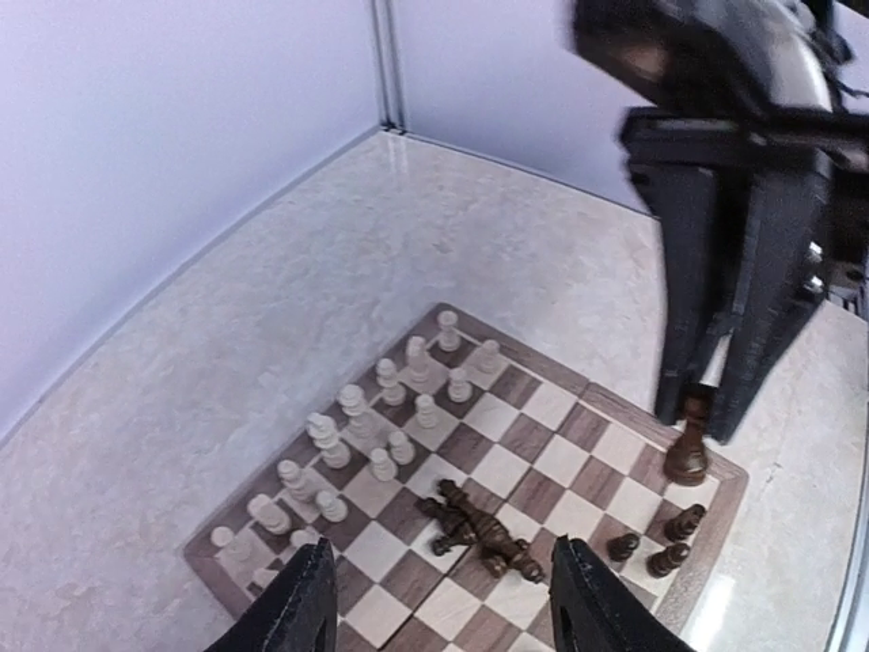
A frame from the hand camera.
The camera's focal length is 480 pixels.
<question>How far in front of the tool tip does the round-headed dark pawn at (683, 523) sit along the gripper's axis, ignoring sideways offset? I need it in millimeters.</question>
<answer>Looks like 104 millimeters.</answer>
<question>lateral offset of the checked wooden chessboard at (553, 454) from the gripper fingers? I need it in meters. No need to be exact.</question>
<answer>Something like 0.08 meters to the right.</answer>
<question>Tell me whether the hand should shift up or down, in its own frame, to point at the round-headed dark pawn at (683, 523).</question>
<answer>It's down in the gripper's frame.</answer>
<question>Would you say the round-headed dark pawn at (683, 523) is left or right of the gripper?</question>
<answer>I'd say right.</answer>
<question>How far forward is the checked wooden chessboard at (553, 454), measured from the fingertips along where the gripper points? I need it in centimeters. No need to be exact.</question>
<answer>18 centimeters ahead.</answer>
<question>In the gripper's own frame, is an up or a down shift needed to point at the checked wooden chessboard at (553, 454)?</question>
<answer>Move the gripper down.</answer>
